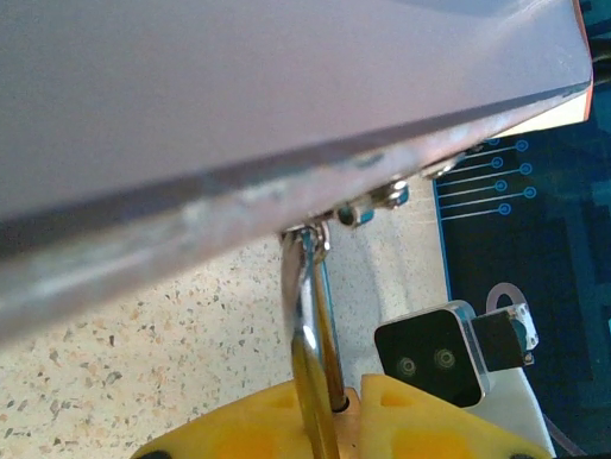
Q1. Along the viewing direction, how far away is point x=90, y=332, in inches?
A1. 6

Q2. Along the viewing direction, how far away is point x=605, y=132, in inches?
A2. 25

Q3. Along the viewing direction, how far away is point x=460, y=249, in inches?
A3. 28

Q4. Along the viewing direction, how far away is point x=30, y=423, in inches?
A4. 5

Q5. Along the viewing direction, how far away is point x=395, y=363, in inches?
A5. 8

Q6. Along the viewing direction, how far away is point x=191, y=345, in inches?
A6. 7

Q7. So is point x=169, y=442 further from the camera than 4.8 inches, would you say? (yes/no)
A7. No

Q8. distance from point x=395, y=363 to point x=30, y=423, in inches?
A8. 5

